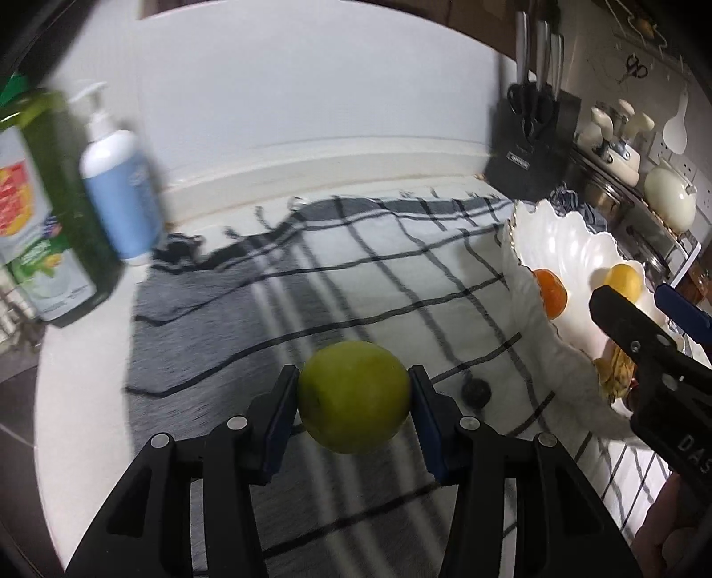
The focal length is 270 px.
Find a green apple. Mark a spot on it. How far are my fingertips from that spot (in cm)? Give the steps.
Where the fingertips would meet: pixel (352, 373), depth ≈ 13.1 cm
Green apple: pixel (354, 388), depth ≈ 9.1 cm
Forward = object depth - fingertip depth = 9.1 - 13.1 = -4.0 cm
Right of the fingertips ≈ 0.1 cm
Down from the fingertips ≈ -0.5 cm
Distance = √(forward² + right² + down²) = √((-4.0)² + 0.1² + (-0.5)²) = 4.0 cm
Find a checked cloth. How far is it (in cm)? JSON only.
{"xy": [406, 275], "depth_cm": 23.5}
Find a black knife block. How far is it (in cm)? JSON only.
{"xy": [523, 169], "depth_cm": 34.7}
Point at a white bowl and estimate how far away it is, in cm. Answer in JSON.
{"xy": [564, 346], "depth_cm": 12.1}
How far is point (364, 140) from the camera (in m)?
0.31
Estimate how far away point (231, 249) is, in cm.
22.4
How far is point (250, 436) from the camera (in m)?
0.07
